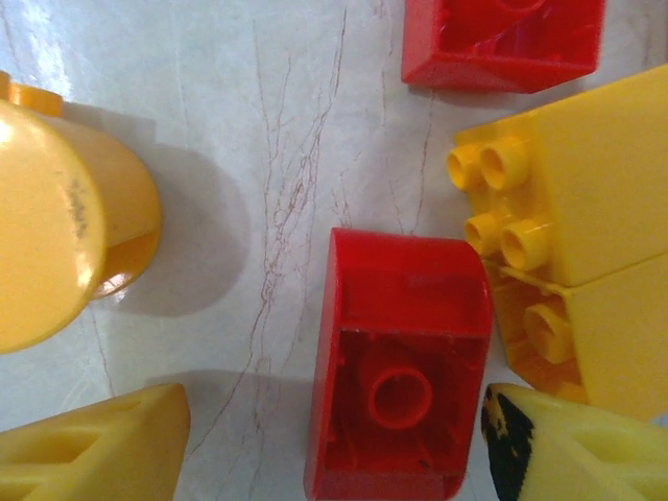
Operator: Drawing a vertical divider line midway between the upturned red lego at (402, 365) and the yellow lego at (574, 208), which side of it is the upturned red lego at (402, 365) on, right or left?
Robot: left
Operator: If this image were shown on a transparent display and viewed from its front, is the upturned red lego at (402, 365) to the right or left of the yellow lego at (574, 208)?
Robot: left
